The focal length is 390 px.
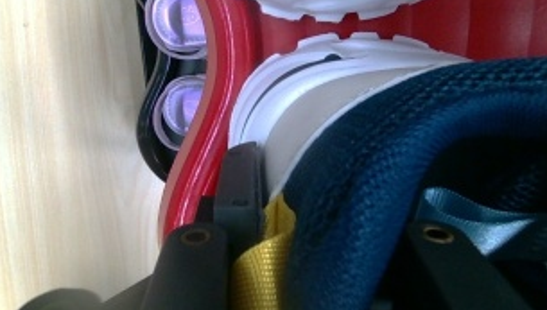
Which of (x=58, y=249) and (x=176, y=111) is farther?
(x=58, y=249)

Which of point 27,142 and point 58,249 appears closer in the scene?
point 27,142

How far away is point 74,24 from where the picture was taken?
0.390 metres

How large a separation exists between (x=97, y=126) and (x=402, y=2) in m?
0.377

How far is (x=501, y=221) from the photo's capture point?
87 mm

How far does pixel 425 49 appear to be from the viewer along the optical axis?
137 mm

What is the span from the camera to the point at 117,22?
0.402m

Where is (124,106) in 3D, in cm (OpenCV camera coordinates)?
(-16.6, -5.4, 42.7)

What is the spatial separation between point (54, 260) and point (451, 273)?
48.6cm

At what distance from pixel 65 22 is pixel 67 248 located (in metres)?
0.253

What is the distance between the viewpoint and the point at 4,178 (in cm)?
40.4

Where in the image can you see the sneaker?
(452,144)

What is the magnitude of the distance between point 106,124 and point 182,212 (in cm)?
31.5

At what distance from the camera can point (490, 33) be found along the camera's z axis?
5.22 inches

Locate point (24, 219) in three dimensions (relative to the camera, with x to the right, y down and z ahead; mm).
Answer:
(-278, 72, 421)

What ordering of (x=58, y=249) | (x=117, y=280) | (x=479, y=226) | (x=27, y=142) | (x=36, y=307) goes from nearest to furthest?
(x=36, y=307) < (x=479, y=226) < (x=27, y=142) < (x=58, y=249) < (x=117, y=280)

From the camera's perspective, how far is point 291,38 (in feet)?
0.439

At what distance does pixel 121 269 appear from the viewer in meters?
0.475
